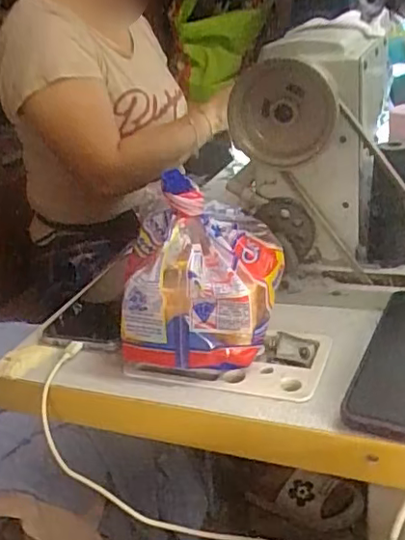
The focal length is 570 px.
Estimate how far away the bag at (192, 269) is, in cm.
45.2
